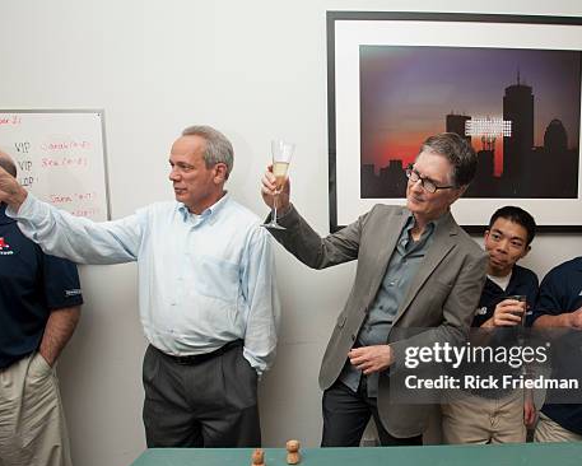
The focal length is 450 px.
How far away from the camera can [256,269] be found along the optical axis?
1.78 metres

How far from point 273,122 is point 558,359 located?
1586mm

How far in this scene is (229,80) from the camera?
2.11 m

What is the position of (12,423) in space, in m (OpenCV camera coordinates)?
(-1.12, 0.77, 1.85)

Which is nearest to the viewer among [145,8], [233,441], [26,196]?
[26,196]

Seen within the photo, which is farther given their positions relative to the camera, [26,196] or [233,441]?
[233,441]

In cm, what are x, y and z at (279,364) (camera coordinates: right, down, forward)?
(-5, 64, 217)

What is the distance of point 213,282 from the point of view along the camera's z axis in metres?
1.77

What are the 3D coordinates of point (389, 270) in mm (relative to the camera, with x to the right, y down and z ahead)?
(362, 139, 1642)

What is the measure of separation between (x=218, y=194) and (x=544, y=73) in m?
1.61

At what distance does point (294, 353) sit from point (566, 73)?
185 cm

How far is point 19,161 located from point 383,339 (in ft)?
5.84

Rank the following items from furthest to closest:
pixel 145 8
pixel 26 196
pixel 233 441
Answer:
pixel 145 8 → pixel 233 441 → pixel 26 196

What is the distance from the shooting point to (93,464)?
2203 millimetres

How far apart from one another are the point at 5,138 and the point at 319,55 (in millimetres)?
1446

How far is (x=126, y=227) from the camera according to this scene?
1842mm

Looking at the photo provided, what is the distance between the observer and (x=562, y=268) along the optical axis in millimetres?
1863

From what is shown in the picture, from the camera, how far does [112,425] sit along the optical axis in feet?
7.22

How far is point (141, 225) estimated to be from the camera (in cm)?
186

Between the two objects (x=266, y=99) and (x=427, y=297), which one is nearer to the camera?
(x=427, y=297)

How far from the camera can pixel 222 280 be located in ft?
5.80

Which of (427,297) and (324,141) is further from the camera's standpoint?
(324,141)

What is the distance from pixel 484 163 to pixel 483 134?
0.14 m
